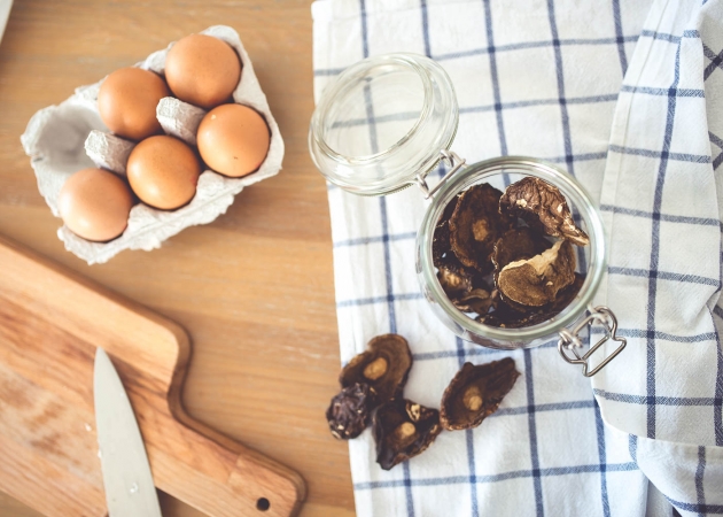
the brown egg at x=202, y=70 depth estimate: 465 mm.
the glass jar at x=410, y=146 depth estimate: 435 mm.
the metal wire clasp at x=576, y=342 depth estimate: 384 mm.
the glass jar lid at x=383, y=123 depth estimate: 484 mm.
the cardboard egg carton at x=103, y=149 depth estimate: 463 mm.
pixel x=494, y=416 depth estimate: 465 mm.
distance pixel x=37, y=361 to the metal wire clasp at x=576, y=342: 337 mm.
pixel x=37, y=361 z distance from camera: 511 mm.
